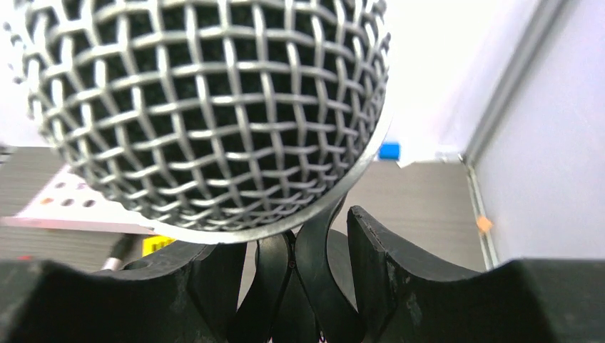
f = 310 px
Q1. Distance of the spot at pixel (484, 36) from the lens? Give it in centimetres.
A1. 45.4 cm.

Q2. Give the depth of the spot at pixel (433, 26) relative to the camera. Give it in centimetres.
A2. 45.1 cm.

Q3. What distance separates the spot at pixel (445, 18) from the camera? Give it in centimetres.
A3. 44.1 cm.

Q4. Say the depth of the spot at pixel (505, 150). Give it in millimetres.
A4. 515 mm.

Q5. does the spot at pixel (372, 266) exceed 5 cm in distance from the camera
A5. Yes.

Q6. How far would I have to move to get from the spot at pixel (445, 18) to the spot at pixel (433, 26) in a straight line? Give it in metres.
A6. 0.018 m.

